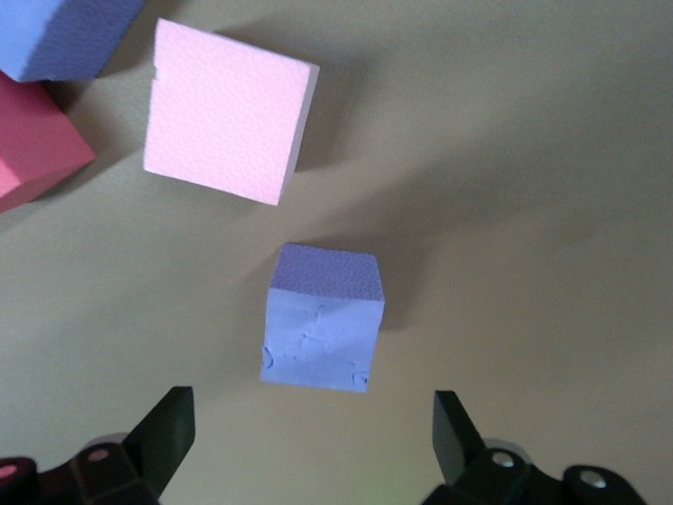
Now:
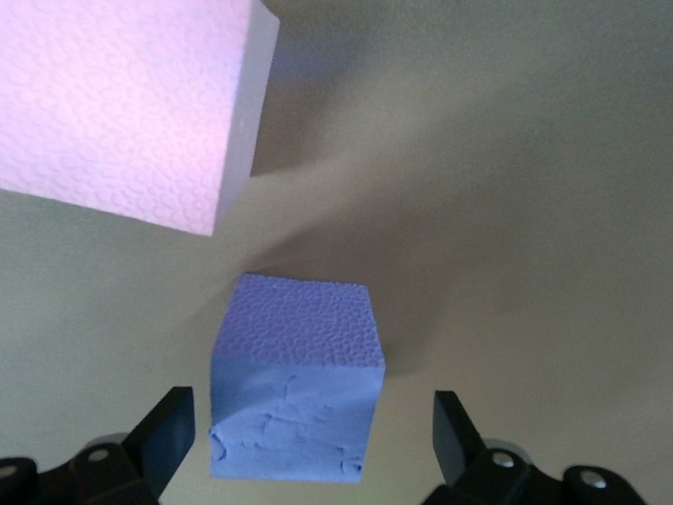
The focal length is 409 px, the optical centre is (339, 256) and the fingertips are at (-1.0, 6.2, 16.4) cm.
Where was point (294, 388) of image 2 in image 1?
[322, 314]
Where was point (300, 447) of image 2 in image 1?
[324, 361]
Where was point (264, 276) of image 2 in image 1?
[301, 245]
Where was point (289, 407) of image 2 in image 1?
[318, 329]
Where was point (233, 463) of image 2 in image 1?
[278, 371]
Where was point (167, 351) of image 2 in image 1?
[226, 302]
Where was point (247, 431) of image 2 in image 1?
[289, 346]
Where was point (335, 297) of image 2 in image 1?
[352, 260]
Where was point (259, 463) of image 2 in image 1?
[295, 372]
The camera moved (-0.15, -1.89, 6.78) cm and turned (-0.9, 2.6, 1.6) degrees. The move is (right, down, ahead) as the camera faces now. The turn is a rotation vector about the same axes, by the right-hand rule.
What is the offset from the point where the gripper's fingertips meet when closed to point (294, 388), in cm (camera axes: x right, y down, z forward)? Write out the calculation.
Match in image 1: (322, 314)
Lens distortion: small
Corrected for the turn = (322, 314) rotated by (0.9, -2.6, -1.6) degrees = (305, 308)
Shift in y = 308 - 388 = -80 px
Pixels from centre = 308 - 256 = 52 px
Depth = (focal length * move down - pixels from centre * move ahead) / shift = (409 * (-1.89) - 52 * 6.78) / (-80) = (-773.01 - 352.56) / (-80) = -1125.57 / (-80) = 14.1 cm
Right of the camera = (x - centre x) * depth / focal length = (294 - 339) * 14.1 / 409 = -1.6 cm
Down from the camera = (y - centre y) * depth / focal length = (388 - 256) * 14.1 / 409 = 4.6 cm
From the fingertips = (right, down, depth) - fingertips = (-1.6, 4.6, 14.1) - (-1.0, 6.2, 16.4) = (-0.6, -1.6, -2.3) cm
Between the fingers? no
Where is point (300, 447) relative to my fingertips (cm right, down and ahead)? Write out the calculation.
Match in image 1: (324, 361)
Lens distortion: small
Corrected for the turn = (324, 361) rotated by (0.9, -2.6, -1.6) degrees = (308, 355)
Shift in y = 355 - 447 = -92 px
Pixels from centre = 355 - 256 = 99 px
Depth = (focal length * move down - pixels from centre * move ahead) / shift = (409 * (-1.89) - 99 * 6.78) / (-92) = (-773.01 - 671.22) / (-92) = -1444.23 / (-92) = 15.7 cm
Right of the camera = (x - centre x) * depth / focal length = (300 - 339) * 15.7 / 409 = -1.5 cm
Down from the camera = (y - centre y) * depth / focal length = (447 - 256) * 15.7 / 409 = 7.3 cm
From the fingertips = (right, down, depth) - fingertips = (-1.5, 7.3, 15.7) - (-1.0, 6.2, 16.4) = (-0.5, 1.1, -0.7) cm
Between the fingers? maybe
